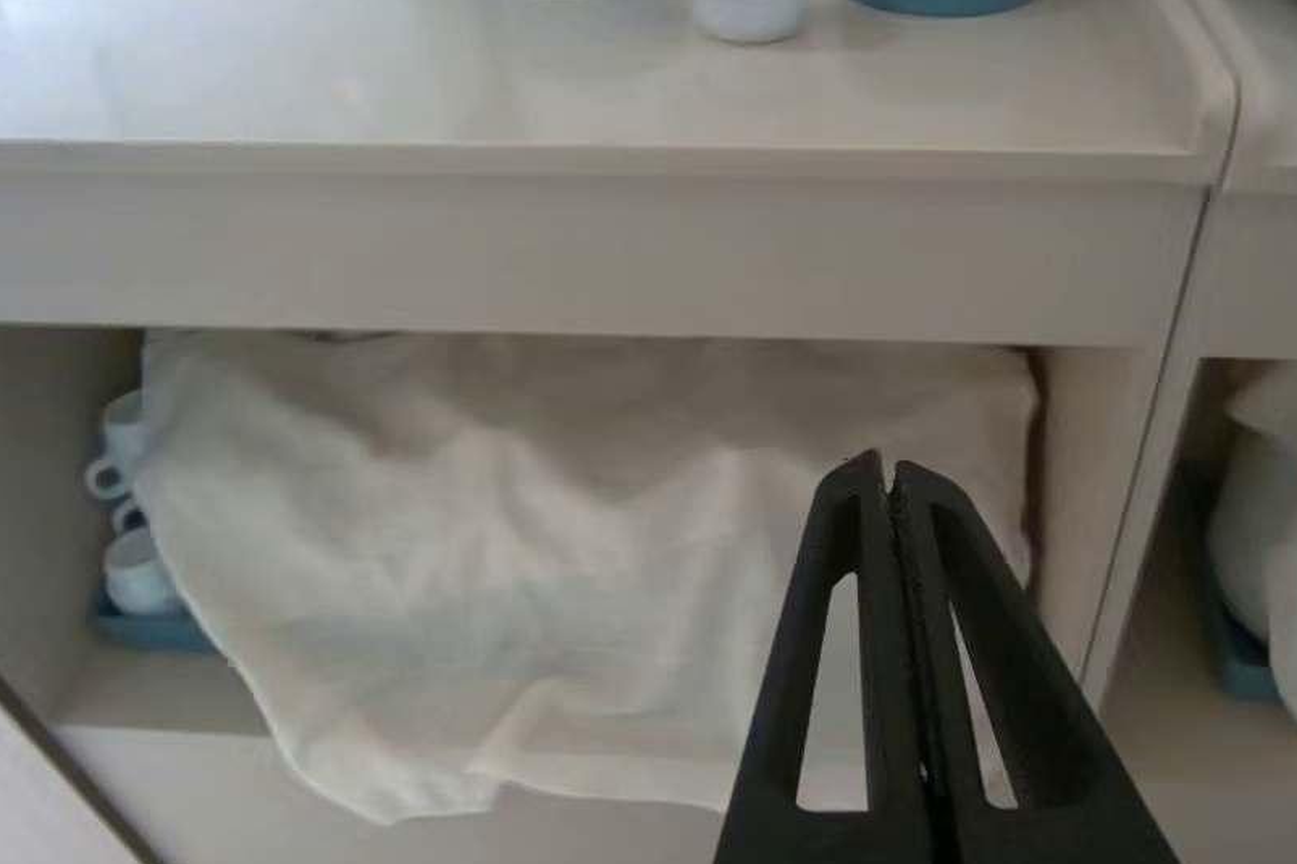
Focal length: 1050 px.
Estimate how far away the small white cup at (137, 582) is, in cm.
87.3
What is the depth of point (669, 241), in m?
0.50
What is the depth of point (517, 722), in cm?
81.6
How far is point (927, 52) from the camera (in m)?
0.54
